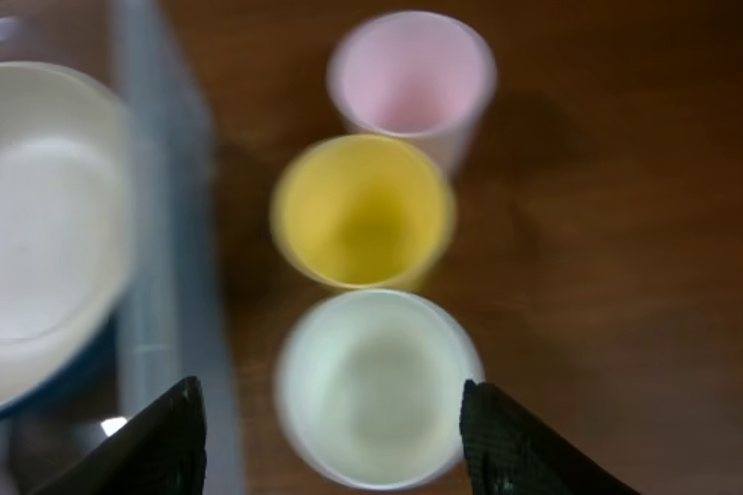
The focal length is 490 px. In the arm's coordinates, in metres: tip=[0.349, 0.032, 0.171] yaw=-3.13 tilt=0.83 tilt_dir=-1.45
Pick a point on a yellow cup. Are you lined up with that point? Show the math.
Yellow cup: pixel (361, 210)
Going straight down, the gripper lands at: (387, 418)
Gap right in the picture ≈ -0.012 m
Gap up in the picture ≈ 0.113 m
Picture right, in the arm's axes = (cos(yaw), sin(yaw)) = (cos(-3.13), sin(-3.13)) = (-1.000, -0.012)
Picture up, in the arm's axes = (-sin(yaw), cos(yaw)) = (0.012, -1.000)
Move = gap right × picture right + gap up × picture up = -0.012 × (-1.000, -0.012) + 0.113 × (0.012, -1.000) = (0.013, -0.113) m
Target = tip + move = (0.349, 0.032) + (0.013, -0.113) = (0.362, -0.081) m
Distance to move = √(0.013² + (-0.113)²) = 0.114 m
Lined up (within 0.02 m)? 0.114 ≥ 0.02, so no
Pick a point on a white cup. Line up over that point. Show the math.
White cup: pixel (378, 359)
Going straight down, the gripper lands at: (387, 418)
Gap right in the picture ≈ -0.004 m
Gap up in the picture ≈ 0.029 m
Picture right, in the arm's axes = (cos(yaw), sin(yaw)) = (cos(-3.13), sin(-3.13)) = (-1.000, -0.012)
Picture up, in the arm's axes = (-sin(yaw), cos(yaw)) = (0.012, -1.000)
Move = gap right × picture right + gap up × picture up = -0.004 × (-1.000, -0.012) + 0.029 × (0.012, -1.000) = (0.004, -0.029) m
Target = tip + move = (0.349, 0.032) + (0.004, -0.029) = (0.353, 0.003) m
Distance to move = √(0.004² + (-0.029)²) = 0.029 m
Already lined up (within 0.02 m)? 0.029 ≥ 0.02, so no
